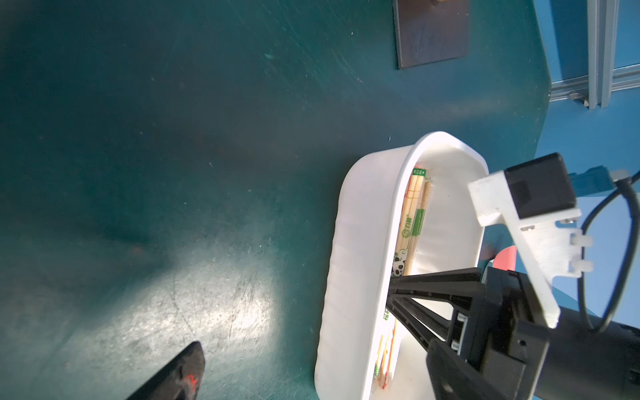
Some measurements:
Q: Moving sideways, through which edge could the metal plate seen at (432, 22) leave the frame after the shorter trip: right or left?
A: Right.
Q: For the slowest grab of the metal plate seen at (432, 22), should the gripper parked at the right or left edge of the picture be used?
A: Left.
